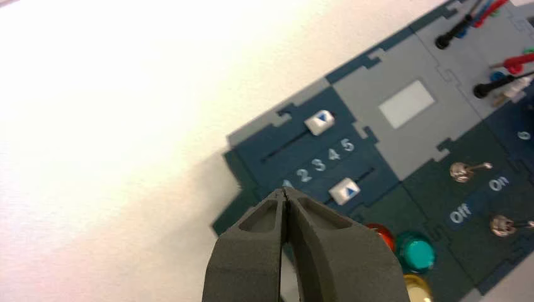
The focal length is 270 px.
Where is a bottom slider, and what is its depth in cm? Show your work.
Position in the image: (344, 192)
Edges: (333, 199), (355, 182)
Size in pixels = sqrt((355 - 333)^2 + (199 - 182)^2) = 28 px
True size ≈ 2.0 cm
Distance = focal length * true size / size in pixels = 270 * 2.0 / 28 = 19.3 cm
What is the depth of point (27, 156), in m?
0.21
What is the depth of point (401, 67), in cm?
24.4
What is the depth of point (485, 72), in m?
0.25
